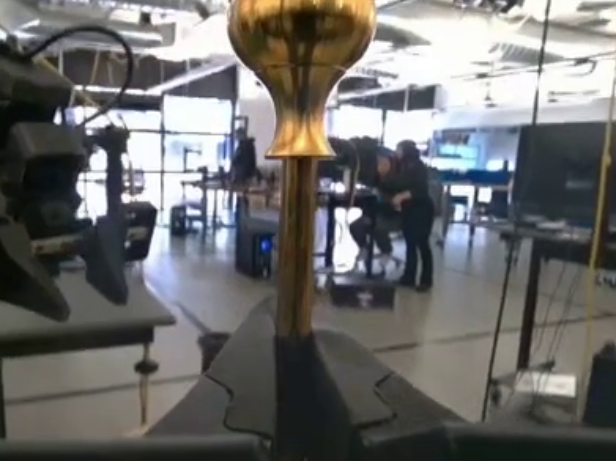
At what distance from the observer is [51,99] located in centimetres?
38.4

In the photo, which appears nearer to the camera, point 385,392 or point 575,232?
point 385,392

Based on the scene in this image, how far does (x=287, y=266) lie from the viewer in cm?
9.4

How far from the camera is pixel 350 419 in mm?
65

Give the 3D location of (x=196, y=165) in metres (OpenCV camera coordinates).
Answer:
(-1.221, -0.698, 5.459)

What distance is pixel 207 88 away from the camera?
17.902ft

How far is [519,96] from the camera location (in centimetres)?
556.6

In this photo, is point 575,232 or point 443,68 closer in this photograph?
point 575,232

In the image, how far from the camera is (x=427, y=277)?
16.803ft

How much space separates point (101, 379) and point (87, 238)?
2.638 meters

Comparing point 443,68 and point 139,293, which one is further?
point 443,68

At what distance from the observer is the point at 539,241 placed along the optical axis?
2801 mm

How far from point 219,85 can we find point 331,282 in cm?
250.2

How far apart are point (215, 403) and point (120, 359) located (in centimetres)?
322.4

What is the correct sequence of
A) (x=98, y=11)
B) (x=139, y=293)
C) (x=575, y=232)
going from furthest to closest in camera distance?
(x=98, y=11) > (x=575, y=232) > (x=139, y=293)

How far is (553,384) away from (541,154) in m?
1.173

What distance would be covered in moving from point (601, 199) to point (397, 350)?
1674 mm

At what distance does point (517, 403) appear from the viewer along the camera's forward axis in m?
2.791

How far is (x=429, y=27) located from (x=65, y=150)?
5516 mm

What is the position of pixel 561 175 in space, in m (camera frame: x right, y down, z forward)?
(1.178, -0.256, 2.611)

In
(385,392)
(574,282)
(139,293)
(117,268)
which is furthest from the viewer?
(574,282)

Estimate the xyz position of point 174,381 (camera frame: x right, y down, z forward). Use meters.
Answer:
(-0.764, 0.862, 2.813)

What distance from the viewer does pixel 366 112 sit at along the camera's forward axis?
5.561m
